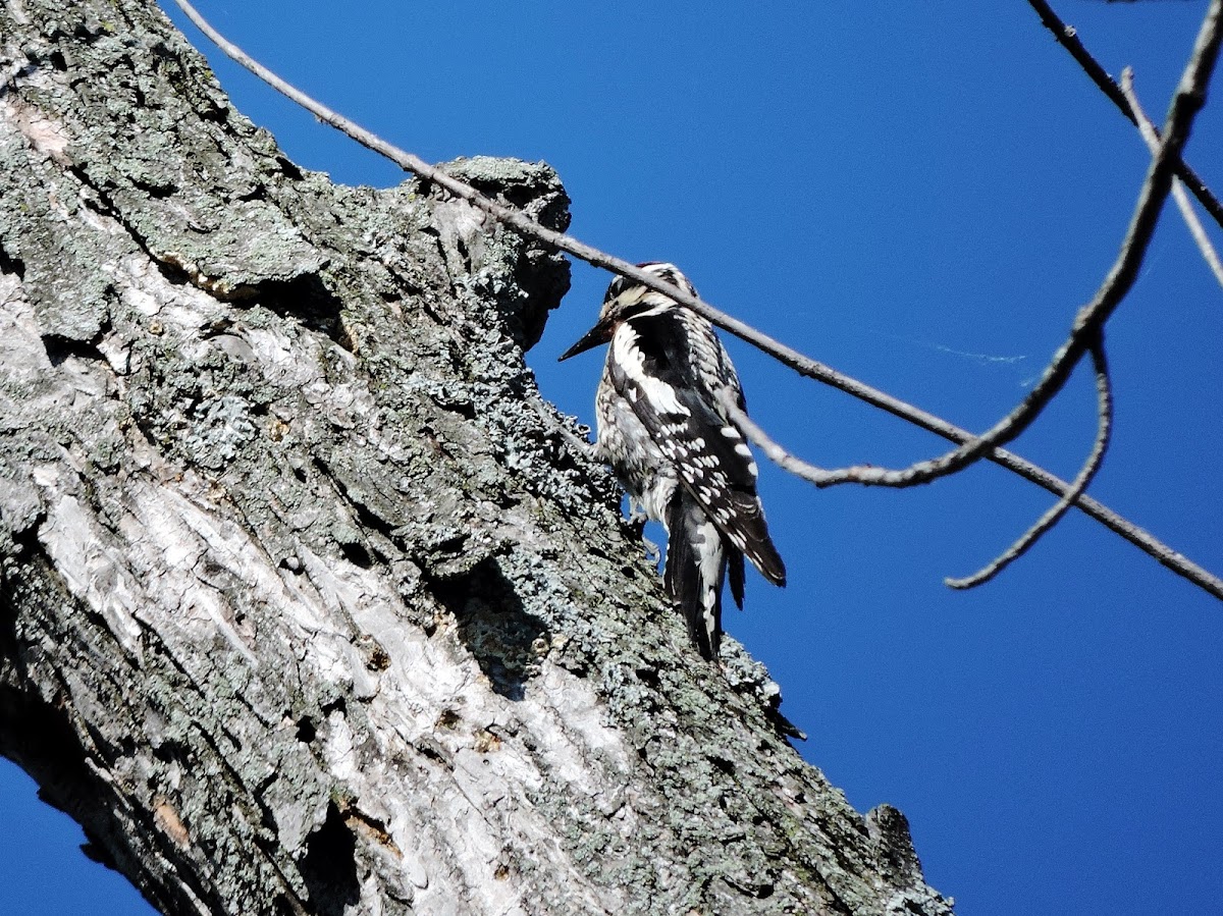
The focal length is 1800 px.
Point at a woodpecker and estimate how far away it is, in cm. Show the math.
Position in the image: (681, 445)
Opposite edges: (637, 266), (714, 658)
Apparent span = √((714 - 637)² + (658 - 266)²) = 399 px
True span ≈ 18.5 cm
Distance = focal length · true span / apparent span = 1800 · 18.5 / 399 = 83.5 cm
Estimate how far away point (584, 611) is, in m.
0.518
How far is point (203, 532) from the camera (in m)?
0.495
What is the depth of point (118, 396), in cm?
51.1
